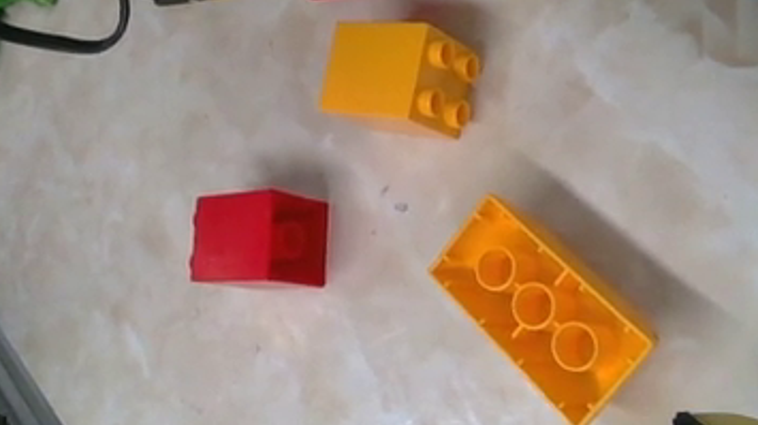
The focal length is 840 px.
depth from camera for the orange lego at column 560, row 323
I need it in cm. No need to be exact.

23

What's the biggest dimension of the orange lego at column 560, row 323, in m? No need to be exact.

0.06

